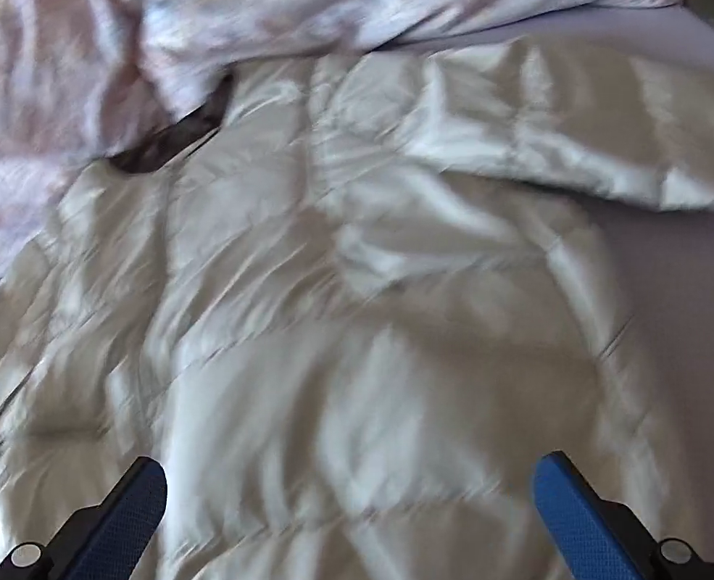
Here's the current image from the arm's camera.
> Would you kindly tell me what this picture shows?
A shiny, pale puffy jacket is spread out on a purplish-grey surface beside a patterned pastel fabric, with two gripper fingers at the bottom of the view.
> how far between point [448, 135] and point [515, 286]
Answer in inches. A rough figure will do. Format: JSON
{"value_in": 4}
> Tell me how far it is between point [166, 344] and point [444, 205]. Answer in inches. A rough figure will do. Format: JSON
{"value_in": 7}
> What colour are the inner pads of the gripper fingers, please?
Blue
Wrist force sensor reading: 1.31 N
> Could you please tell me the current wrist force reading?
1.31 N
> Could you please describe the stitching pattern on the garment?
The garment has stitched seams that divide it into puffy, quilted sections.
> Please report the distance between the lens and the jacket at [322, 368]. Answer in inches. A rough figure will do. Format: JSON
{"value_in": 7}
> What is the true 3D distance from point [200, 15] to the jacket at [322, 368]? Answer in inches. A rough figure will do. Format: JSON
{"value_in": 14}
